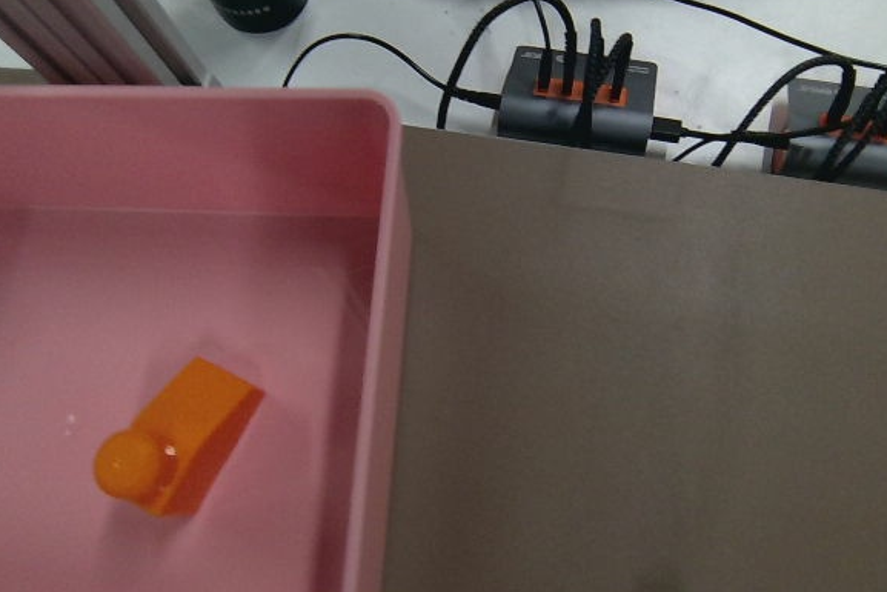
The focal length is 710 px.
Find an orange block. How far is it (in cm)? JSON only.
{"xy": [160, 463], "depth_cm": 28.4}
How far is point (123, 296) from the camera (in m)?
0.324
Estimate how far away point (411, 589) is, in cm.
29.2
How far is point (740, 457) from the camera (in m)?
0.300
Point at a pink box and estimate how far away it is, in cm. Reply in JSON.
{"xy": [154, 228], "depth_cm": 33.2}
